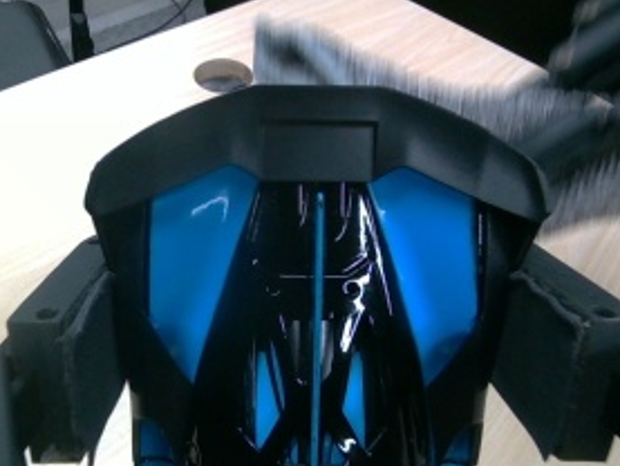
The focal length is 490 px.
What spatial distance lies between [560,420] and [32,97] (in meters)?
0.391

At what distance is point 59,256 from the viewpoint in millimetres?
266

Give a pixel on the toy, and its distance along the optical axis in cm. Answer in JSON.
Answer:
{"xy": [316, 238], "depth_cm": 7.1}

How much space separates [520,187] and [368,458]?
4.6 centimetres

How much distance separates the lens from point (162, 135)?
72mm

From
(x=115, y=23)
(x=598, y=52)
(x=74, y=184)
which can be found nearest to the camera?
(x=598, y=52)

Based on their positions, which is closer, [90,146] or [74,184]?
[74,184]

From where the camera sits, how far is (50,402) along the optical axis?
6.1cm

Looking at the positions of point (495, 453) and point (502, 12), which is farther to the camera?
point (502, 12)

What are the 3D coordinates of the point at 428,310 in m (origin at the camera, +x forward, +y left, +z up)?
(0.074, -0.017, -0.011)

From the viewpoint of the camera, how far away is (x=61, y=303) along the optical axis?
6.4 centimetres

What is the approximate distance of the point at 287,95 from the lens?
7.0cm

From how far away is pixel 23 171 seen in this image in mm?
300

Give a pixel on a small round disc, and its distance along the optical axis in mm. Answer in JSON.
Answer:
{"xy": [222, 72], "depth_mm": 401}

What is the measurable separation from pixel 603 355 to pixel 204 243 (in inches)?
2.11

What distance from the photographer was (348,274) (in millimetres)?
72

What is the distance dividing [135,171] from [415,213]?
42mm

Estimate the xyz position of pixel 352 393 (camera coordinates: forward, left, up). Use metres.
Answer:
(0.073, -0.006, -0.024)

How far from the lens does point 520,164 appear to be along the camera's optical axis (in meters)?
0.074
